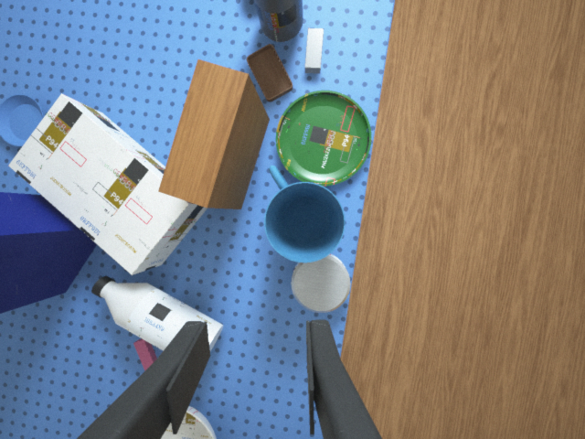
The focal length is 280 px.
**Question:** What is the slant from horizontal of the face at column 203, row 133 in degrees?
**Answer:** 0

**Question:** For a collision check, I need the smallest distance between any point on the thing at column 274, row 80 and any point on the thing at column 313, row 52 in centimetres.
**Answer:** 2.5

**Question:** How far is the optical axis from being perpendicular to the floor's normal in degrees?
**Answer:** 85

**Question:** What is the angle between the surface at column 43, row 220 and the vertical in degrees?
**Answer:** 0

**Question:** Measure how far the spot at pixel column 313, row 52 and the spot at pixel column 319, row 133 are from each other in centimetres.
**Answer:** 11.5

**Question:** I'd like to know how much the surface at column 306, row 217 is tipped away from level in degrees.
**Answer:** 0

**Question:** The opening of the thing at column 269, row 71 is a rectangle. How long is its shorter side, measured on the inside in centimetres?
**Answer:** 4.3

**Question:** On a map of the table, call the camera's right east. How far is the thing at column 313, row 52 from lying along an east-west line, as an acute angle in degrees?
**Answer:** 85

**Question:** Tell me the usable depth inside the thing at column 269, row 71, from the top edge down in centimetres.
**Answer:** 0.8

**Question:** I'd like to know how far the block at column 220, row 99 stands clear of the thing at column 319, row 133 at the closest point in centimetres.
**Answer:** 1.8

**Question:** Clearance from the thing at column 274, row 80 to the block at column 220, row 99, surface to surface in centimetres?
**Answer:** 2.5

